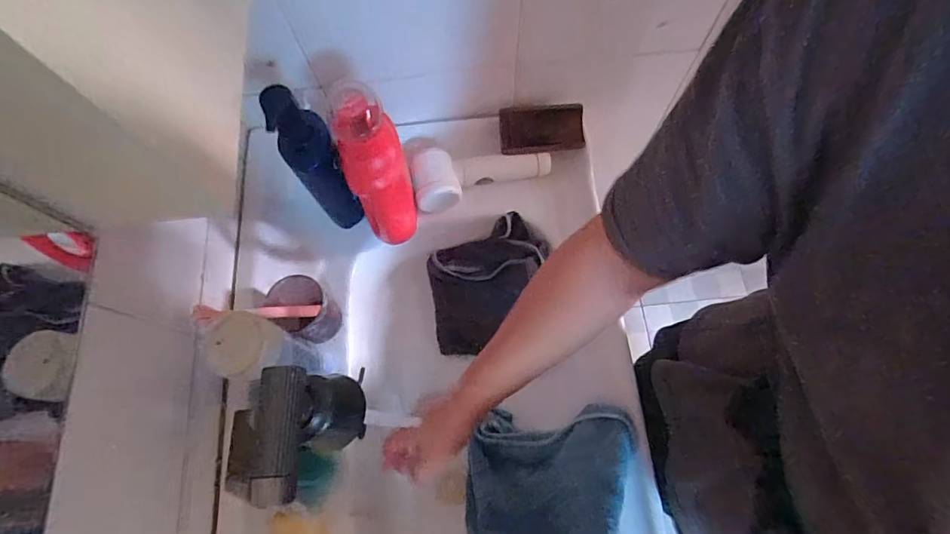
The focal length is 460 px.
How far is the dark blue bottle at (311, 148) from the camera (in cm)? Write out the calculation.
Edge pixels: (274, 84), (350, 228)
True size across the view ≈ 19.2 cm
Apparent size = √((350 − 274)² + (228 − 84)²) = 163 px
Depth = focal length × true size / apparent size = 460 × 19.2 / 163 = 54.2 cm
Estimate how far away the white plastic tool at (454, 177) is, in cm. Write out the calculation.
Edge pixels: (415, 199), (550, 154)
True size across the view ≈ 19.4 cm
Apparent size = √((550 − 415)² + (199 − 154)²) = 142 px
Depth = focal length × true size / apparent size = 460 × 19.4 / 142 = 62.8 cm
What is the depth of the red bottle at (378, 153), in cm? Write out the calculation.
Edge pixels: (345, 83), (399, 244)
True size across the view ≈ 19.4 cm
Apparent size = √((399 − 345)² + (244 − 83)²) = 170 px
Depth = focal length × true size / apparent size = 460 × 19.4 / 170 = 52.5 cm
